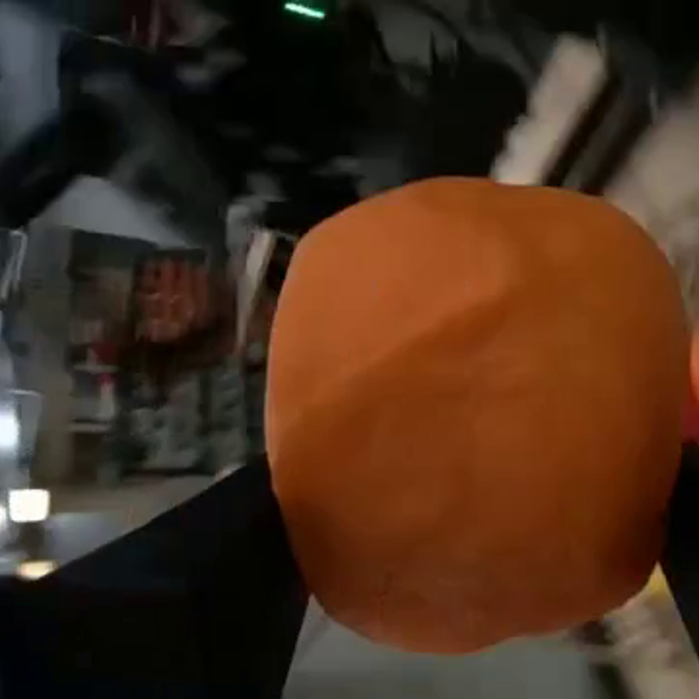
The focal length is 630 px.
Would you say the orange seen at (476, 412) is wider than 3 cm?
Yep

